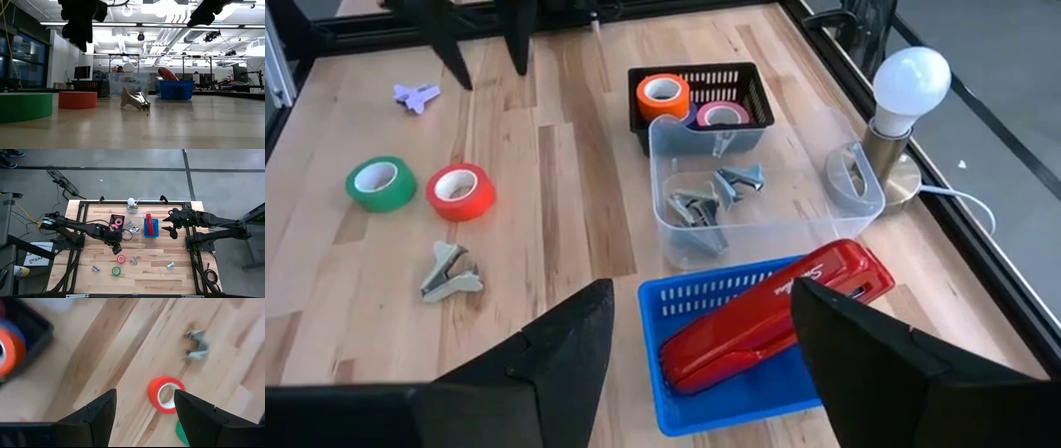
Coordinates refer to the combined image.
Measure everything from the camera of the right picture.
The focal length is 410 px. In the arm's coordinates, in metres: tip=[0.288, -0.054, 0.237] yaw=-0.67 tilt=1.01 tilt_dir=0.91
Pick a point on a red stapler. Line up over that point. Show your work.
Red stapler: at (775, 316)
Where the gripper would land: (695, 426)
Error right in the image ≈ 0.053 m
Error up in the image ≈ 0.060 m
Image right, in the arm's axes = (cos(yaw), sin(yaw)) = (cos(-0.67), sin(-0.67)) = (0.784, -0.621)
Image up, in the arm's axes = (-sin(yaw), cos(yaw)) = (0.621, 0.784)
Move = error right × image right + error up × image up = 0.053 × (0.784, -0.621) + 0.060 × (0.621, 0.784) = (0.079, 0.014) m
Goal = tip + move = (0.288, -0.054) + (0.079, 0.014) = (0.367, -0.040) m
Distance to move = √(0.079² + 0.014²) = 0.080 m
Already lined up (within 0.02 m)? 0.080 ≥ 0.02, so no
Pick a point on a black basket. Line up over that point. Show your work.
Black basket: at (699, 95)
Where the gripper would land: (695, 426)
Error right in the image ≈ 0.019 m
Error up in the image ≈ 0.390 m
Image right, in the arm's axes = (cos(yaw), sin(yaw)) = (cos(-0.67), sin(-0.67)) = (0.784, -0.621)
Image up, in the arm's axes = (-sin(yaw), cos(yaw)) = (0.621, 0.784)
Move = error right × image right + error up × image up = 0.019 × (0.784, -0.621) + 0.390 × (0.621, 0.784) = (0.257, 0.294) m
Goal = tip + move = (0.288, -0.054) + (0.257, 0.294) = (0.545, 0.240) m
Distance to move = √(0.257² + 0.294²) = 0.390 m
Already lined up (within 0.02 m)? 0.390 ≥ 0.02, so no
